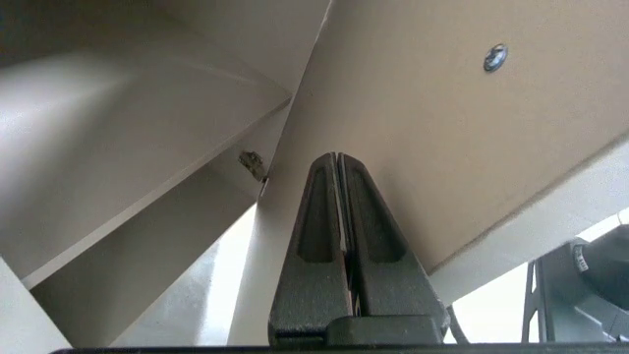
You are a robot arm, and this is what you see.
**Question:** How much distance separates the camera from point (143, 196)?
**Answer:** 30.9 cm

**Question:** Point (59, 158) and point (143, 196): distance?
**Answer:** 8.4 cm

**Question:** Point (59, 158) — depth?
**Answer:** 29.8 cm

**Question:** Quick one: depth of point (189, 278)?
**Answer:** 67.4 cm

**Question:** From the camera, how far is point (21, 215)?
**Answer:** 25.5 cm

